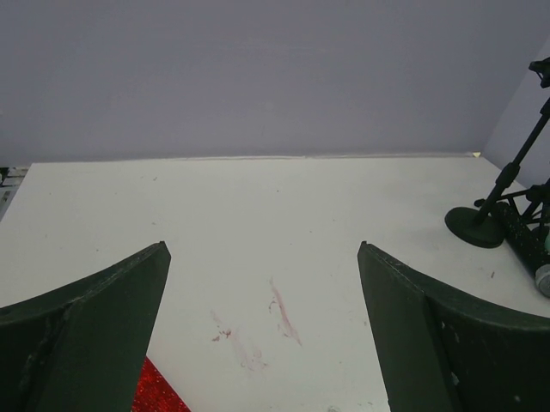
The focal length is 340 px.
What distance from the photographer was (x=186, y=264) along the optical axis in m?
0.493

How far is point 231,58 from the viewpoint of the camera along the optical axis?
630mm

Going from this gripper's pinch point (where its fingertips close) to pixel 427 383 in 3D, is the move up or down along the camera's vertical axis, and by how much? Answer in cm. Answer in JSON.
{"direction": "down", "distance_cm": 2.5}

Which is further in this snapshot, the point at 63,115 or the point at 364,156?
the point at 364,156

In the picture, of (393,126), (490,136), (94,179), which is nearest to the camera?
(94,179)

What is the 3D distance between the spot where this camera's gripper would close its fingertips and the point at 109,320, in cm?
6.8

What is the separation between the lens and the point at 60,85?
580 millimetres

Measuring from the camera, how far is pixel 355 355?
0.415 meters

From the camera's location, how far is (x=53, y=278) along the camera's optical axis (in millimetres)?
442

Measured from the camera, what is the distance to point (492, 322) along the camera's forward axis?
2.53 inches

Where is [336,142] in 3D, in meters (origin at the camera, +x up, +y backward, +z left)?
(0.163, -0.818, -0.144)

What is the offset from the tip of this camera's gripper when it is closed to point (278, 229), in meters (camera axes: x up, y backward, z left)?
(-0.015, -0.433, -0.009)

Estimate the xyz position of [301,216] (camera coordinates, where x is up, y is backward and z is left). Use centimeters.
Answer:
(-1.2, -61.9, -4.4)

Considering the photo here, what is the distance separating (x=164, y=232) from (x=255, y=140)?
31.8 cm

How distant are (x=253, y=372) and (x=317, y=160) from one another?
20.76 inches

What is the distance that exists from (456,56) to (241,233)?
0.638 m

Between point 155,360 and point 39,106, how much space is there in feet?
1.653

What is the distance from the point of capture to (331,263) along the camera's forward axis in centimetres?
53.5

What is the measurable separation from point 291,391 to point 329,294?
152mm

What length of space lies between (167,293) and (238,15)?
482mm

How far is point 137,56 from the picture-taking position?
584mm

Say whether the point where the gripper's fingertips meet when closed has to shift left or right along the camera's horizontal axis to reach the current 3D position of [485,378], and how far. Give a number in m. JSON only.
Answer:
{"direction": "right", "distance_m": 0.045}

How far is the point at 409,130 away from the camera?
85.7 centimetres

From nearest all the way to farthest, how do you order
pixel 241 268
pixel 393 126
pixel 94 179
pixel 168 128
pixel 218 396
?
pixel 218 396
pixel 241 268
pixel 94 179
pixel 168 128
pixel 393 126

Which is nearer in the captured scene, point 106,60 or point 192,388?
point 192,388

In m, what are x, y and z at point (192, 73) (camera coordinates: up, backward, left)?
(0.257, -0.628, 0.158)

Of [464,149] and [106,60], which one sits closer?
[106,60]
